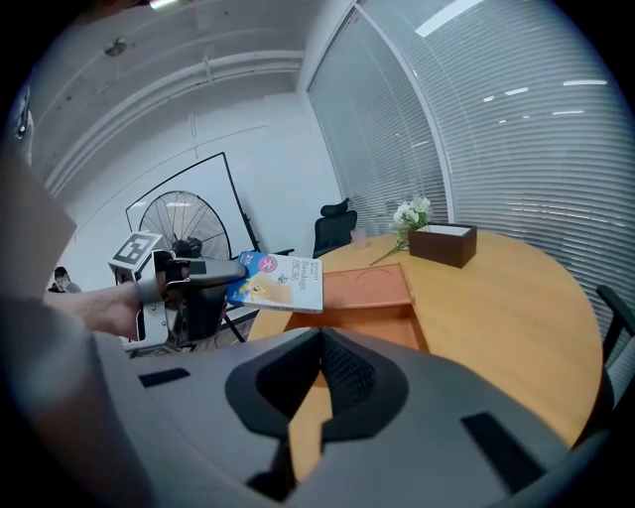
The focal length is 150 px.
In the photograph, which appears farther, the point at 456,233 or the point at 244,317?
the point at 244,317

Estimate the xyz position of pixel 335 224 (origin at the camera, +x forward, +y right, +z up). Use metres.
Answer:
(1.380, 0.150, 0.278)

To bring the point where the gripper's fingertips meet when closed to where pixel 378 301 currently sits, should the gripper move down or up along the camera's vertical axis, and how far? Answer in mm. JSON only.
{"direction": "down", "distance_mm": 31}

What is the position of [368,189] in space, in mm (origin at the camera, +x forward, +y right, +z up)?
(1137, 398, 535)

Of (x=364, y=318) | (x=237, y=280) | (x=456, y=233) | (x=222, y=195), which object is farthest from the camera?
(x=222, y=195)

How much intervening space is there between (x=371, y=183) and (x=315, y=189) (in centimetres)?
65.1

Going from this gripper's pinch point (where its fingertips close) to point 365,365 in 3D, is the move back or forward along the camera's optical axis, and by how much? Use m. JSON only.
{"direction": "back", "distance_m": 0.047}

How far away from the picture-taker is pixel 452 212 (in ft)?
1.938

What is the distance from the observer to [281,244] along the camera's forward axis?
1586 millimetres

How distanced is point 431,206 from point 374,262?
21.68 inches

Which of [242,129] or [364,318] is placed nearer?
[364,318]

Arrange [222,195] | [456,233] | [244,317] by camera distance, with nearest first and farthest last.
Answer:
[456,233] < [222,195] < [244,317]

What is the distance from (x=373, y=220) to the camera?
48.98 inches

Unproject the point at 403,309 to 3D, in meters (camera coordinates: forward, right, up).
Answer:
(0.242, 0.151, -0.099)

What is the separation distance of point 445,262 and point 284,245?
1.444m

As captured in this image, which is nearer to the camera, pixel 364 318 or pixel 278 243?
pixel 364 318

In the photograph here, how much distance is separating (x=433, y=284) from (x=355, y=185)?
116.6 centimetres

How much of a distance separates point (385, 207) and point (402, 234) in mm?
605

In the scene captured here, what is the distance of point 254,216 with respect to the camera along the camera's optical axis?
146.7cm

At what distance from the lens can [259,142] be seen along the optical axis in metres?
1.324

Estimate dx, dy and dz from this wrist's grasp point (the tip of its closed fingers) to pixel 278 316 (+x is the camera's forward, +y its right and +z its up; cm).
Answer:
(30.4, -11.4, -12.6)

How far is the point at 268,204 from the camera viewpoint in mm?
1472

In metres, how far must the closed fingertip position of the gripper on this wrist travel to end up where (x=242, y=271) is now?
0.139

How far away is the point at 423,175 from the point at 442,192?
5.78 inches

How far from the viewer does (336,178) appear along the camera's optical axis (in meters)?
1.483

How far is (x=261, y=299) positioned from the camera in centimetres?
19.0

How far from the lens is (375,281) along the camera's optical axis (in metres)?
0.316
